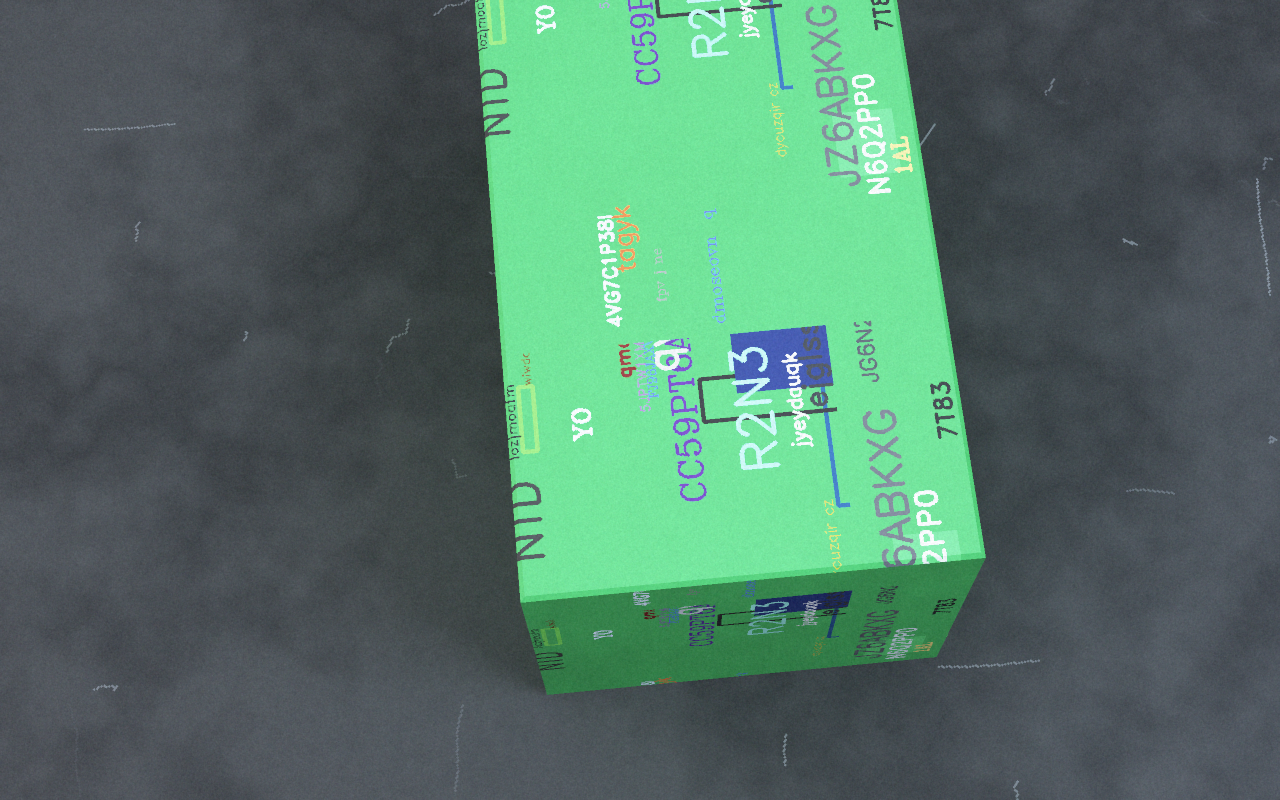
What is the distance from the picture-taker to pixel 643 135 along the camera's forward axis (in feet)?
1.205

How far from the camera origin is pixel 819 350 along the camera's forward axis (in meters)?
0.352

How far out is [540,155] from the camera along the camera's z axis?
366mm

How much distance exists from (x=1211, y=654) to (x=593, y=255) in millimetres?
151

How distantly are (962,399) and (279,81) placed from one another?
166mm

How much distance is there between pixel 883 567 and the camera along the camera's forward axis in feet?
1.113

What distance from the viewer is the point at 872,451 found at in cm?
34.6

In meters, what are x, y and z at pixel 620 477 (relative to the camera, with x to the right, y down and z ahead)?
(-0.003, 0.013, 0.345)

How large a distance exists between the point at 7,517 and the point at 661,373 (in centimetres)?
15.3

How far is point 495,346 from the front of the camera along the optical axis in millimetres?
432

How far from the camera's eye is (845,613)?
1.201 ft

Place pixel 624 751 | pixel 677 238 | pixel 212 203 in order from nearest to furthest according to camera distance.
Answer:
pixel 677 238 < pixel 624 751 < pixel 212 203

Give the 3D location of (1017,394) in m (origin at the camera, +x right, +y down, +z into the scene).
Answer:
(0.079, -0.001, 0.426)

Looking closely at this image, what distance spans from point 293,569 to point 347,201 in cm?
8.3

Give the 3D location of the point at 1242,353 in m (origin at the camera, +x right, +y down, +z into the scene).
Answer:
(0.126, -0.010, 0.428)

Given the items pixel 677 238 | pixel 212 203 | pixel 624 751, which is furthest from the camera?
pixel 212 203

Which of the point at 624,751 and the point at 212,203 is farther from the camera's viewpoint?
the point at 212,203

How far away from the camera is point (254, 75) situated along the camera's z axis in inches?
17.95

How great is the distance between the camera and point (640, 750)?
40.1 cm

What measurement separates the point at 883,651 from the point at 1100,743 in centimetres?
4.7

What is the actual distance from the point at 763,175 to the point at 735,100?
0.016 meters

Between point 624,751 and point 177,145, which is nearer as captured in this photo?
point 624,751
